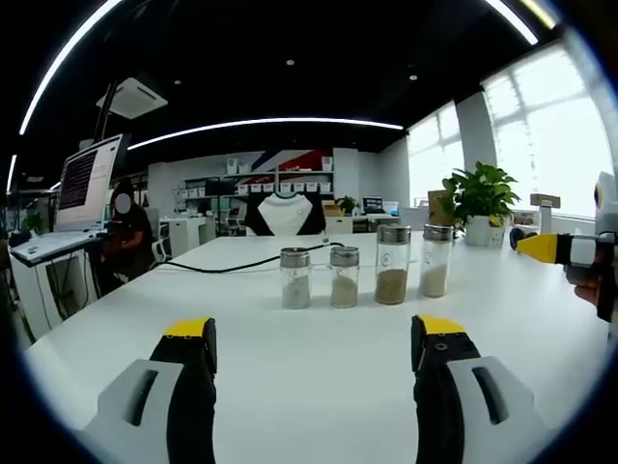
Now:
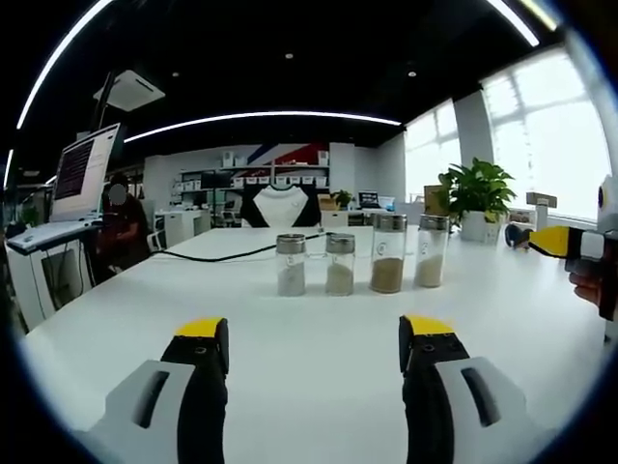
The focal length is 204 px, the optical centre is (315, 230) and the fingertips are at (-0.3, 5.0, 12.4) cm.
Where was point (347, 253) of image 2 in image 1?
[351, 266]
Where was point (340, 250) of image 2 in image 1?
[344, 263]
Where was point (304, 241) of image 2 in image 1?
[308, 254]
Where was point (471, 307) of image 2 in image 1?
[476, 316]
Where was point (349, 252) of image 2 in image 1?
[353, 265]
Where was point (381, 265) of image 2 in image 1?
[385, 277]
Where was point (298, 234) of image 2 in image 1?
[302, 248]
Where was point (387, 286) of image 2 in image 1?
[391, 297]
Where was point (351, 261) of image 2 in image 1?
[356, 273]
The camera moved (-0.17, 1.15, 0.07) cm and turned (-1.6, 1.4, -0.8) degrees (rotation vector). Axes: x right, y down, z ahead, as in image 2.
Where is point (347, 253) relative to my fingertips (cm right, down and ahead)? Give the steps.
Match in image 1: (351, 266)
Lens distortion: small
Corrected for the turn = (351, 266) rotated by (1.6, -1.4, 0.8) degrees = (345, 260)
Disparity in y = 260 - 253 = 7 px, too small to triangulate
Depth by eye ~ 29.6 cm
Right of the camera = (x - centre x) * depth / focal length = (347 - 315) * 29.6 / 204 = 4.6 cm
Down from the camera = (y - centre y) * depth / focal length = (253 - 230) * 29.6 / 204 = 3.3 cm
From the fingertips = (right, down, depth) - fingertips = (4.6, 3.3, 29.6) - (-0.3, 5.0, 12.4) = (4.9, -1.7, 17.2) cm
Between the fingers? no
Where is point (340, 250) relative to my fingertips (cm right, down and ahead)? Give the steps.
Match in image 1: (344, 263)
Lens distortion: small
Corrected for the turn = (344, 263) rotated by (1.6, -1.4, 0.8) degrees = (338, 257)
Disparity in y = 257 - 250 = 7 px, too small to triangulate
Depth by eye ~ 29.4 cm
Right of the camera = (x - centre x) * depth / focal length = (340 - 315) * 29.4 / 204 = 3.6 cm
Down from the camera = (y - centre y) * depth / focal length = (250 - 230) * 29.4 / 204 = 2.9 cm
From the fingertips = (right, down, depth) - fingertips = (3.6, 2.9, 29.4) - (-0.3, 5.0, 12.4) = (3.9, -2.1, 17.0) cm
Between the fingers? no
